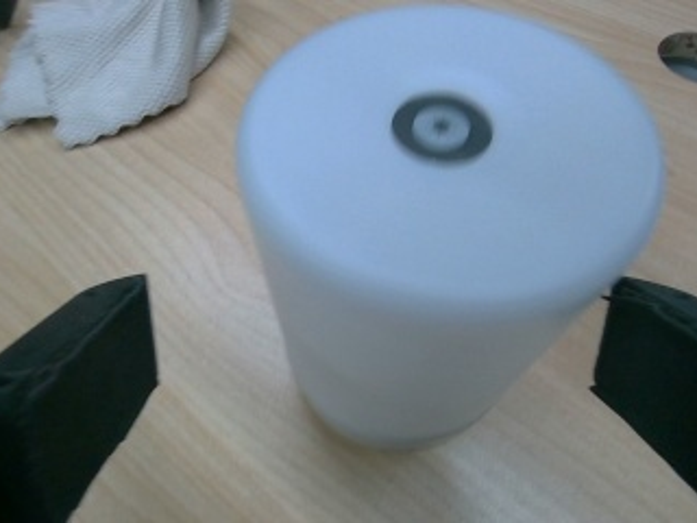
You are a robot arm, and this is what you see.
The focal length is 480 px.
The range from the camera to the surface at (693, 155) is 24.5cm.
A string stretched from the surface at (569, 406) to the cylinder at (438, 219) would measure 13.1cm.
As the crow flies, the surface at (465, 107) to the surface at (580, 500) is 14.2cm.
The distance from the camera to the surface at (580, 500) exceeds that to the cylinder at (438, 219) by 7.7cm.
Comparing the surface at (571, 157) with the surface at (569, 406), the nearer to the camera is the surface at (571, 157).
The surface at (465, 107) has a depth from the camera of 10.1cm.
